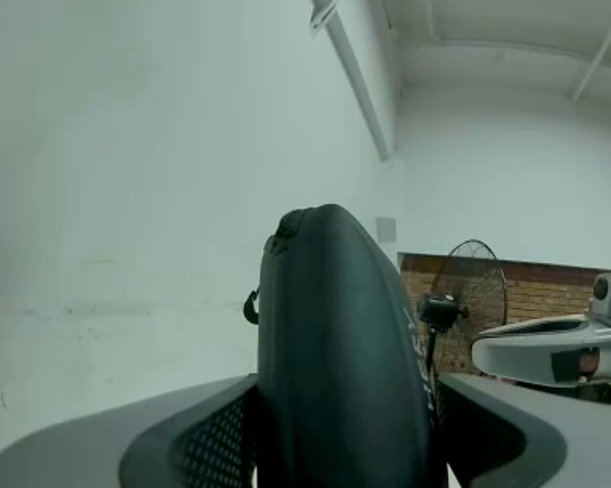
The range from the camera to the case at pixel (348,420) is 0.067 m.
Pixel (324,78) sits 0.862 m from the camera.
The distance from the camera to pixel (308,160) is 0.804 m.
